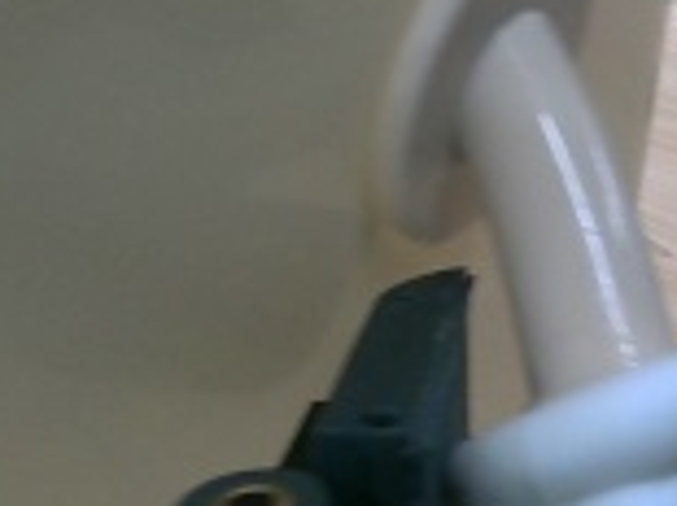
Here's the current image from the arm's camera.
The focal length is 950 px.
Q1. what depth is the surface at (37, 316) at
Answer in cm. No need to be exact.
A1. I'd estimate 9 centimeters.

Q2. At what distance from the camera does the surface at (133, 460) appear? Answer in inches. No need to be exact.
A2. It's about 4 inches away.

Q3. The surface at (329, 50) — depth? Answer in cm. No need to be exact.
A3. 10 centimeters from the camera.

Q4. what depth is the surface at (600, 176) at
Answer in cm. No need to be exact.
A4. The camera is 10 centimeters from the surface at (600, 176).

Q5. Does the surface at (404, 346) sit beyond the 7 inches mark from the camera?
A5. no

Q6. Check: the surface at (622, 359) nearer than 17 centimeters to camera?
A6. yes

